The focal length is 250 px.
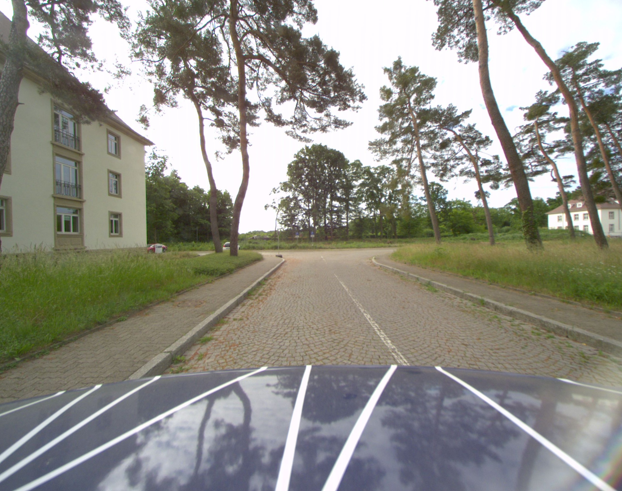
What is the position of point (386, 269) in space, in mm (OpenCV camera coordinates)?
(4028, 1245, 13480)

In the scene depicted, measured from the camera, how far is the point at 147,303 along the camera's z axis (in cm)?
580

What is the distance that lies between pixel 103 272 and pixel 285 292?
4829 mm

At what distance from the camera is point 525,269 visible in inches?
295

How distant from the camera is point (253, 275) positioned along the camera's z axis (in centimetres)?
1172

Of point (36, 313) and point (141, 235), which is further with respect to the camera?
point (141, 235)

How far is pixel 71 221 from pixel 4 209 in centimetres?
398

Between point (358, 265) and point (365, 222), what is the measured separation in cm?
6304

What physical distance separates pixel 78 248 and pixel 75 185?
4.58 meters

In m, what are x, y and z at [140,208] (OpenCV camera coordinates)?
(-17.01, -3.71, 25.03)

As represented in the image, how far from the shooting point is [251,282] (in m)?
9.79

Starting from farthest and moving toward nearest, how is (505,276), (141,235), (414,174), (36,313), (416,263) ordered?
(414,174), (141,235), (416,263), (505,276), (36,313)

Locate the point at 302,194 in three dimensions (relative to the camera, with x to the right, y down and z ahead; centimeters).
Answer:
(-232, -1503, 7378)

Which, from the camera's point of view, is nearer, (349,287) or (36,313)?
(36,313)

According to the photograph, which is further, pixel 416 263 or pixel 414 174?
pixel 414 174

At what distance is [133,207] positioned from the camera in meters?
24.0

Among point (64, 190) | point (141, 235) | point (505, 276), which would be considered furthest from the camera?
point (141, 235)

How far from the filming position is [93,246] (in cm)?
1951

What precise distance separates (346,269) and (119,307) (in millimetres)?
10746

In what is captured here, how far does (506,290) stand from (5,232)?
2369 centimetres

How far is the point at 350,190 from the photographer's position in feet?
227

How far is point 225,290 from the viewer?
8373 mm

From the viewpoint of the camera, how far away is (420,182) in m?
31.6
